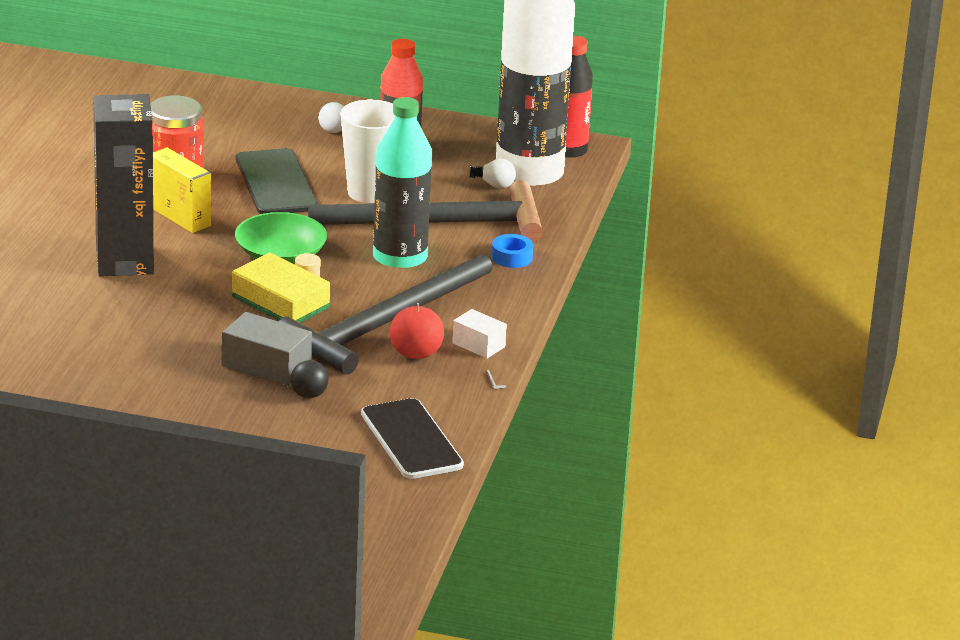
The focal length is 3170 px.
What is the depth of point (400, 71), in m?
3.991
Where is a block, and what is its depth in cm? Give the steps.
Position in the image: (265, 347)
Edges: (222, 335), (305, 360)
Size in pixels = sqrt((305 - 222)**2 + (360 - 335)**2) = 87 px
Physical size ~ 9.8 cm
Distance = focal length * physical size / size in pixels = 3170 * 9.8 / 87 = 357.1 cm
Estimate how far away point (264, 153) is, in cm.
403.7
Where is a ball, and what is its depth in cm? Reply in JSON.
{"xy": [331, 117], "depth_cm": 408.7}
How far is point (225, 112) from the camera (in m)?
4.148
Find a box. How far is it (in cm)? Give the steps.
Position in the image: (181, 190)
Edges: (182, 157), (182, 226)
Size in pixels = 226 - 157 = 69 px
Physical size ~ 8.5 cm
Distance = focal length * physical size / size in pixels = 3170 * 8.5 / 69 = 390.5 cm
